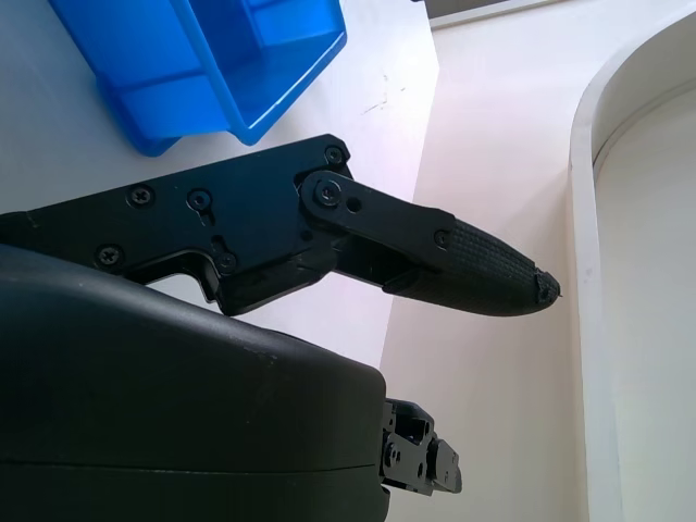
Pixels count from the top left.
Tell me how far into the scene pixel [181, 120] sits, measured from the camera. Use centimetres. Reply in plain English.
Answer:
Maybe 21.1 cm.
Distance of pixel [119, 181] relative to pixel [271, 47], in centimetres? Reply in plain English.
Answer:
Estimated: 15.6 cm.
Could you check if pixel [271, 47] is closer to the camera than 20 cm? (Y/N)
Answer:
N
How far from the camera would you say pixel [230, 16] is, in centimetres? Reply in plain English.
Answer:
Pixel [230, 16] sits about 29.3 cm away.
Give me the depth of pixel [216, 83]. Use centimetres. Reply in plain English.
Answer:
About 18.2 cm from the camera.
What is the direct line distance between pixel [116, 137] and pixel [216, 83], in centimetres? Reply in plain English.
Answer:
Somewhere around 8.5 cm.
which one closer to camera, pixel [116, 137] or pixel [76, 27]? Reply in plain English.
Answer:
Pixel [76, 27] is in front.
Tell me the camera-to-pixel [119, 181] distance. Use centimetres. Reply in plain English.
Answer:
About 23.2 cm.
